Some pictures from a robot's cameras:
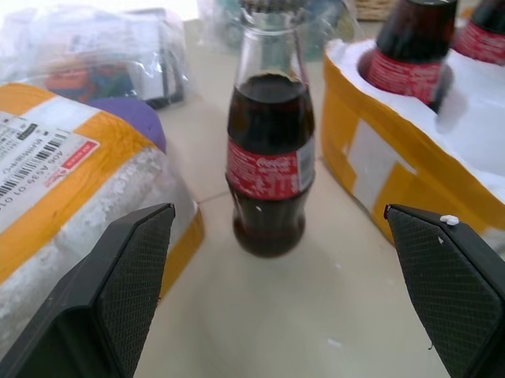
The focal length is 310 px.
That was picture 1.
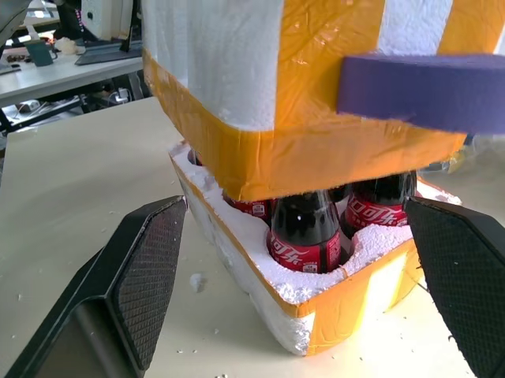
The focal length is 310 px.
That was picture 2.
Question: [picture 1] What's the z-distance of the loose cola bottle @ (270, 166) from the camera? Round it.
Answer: Around 0.17 m.

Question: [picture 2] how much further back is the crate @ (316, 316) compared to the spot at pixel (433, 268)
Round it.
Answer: Approximately 0.12 m.

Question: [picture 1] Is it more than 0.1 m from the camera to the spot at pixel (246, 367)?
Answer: Yep.

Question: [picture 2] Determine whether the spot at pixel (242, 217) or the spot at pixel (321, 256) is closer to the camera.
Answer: The spot at pixel (321, 256) is closer to the camera.

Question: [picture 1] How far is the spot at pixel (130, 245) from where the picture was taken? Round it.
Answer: About 0.07 m from the camera.

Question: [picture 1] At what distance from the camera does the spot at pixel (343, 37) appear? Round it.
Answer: I'd estimate 0.44 m.

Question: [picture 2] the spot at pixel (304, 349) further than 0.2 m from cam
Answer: Yep.

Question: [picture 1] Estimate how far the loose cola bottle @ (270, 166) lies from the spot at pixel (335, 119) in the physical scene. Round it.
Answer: Just about 0.11 m.

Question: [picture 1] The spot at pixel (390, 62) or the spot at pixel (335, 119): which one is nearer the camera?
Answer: The spot at pixel (390, 62).

